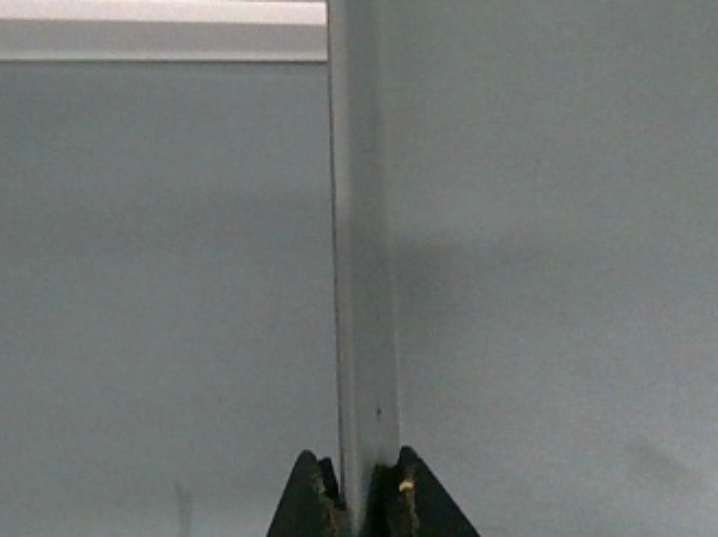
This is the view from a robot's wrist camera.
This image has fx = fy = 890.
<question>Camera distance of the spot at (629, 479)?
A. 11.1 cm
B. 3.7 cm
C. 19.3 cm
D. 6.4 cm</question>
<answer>A. 11.1 cm</answer>
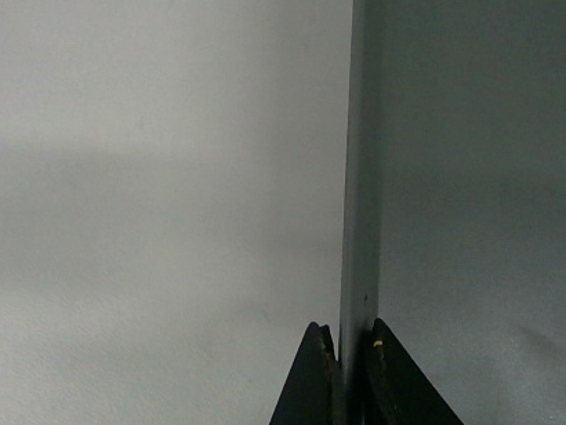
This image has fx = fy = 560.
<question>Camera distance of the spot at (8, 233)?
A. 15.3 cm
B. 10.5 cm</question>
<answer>A. 15.3 cm</answer>
